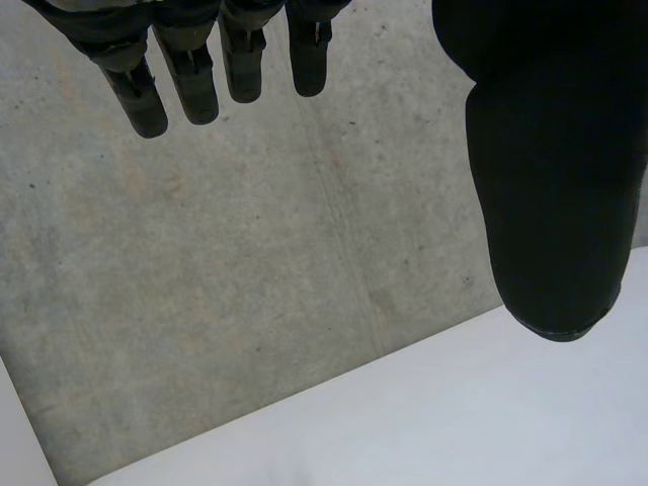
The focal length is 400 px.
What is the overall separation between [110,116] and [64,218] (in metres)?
0.172

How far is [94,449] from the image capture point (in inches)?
24.93

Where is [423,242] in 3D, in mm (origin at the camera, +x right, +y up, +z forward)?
(186, 7, 748)

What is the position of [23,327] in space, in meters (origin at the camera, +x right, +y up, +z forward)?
(-0.460, -0.124, 0.602)

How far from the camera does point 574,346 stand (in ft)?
1.944

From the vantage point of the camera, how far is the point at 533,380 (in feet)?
1.805

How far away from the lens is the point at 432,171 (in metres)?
0.745

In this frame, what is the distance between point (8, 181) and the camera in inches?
23.03

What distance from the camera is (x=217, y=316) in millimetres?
667

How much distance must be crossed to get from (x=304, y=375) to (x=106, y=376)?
1.058ft

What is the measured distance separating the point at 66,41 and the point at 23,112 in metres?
0.124

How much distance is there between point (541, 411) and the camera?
491 millimetres

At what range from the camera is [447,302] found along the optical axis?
766 millimetres

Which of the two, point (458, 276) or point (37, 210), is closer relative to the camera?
point (37, 210)

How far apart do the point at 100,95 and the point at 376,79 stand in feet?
1.486

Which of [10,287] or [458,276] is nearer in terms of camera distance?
[10,287]

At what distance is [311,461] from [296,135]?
50.3 centimetres

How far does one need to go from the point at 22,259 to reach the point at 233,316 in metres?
0.327

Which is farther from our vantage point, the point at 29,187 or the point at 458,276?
the point at 458,276

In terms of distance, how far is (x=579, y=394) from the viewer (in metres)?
0.499

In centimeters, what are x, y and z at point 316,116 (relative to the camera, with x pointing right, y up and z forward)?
(-1.5, 22.4, 68.7)
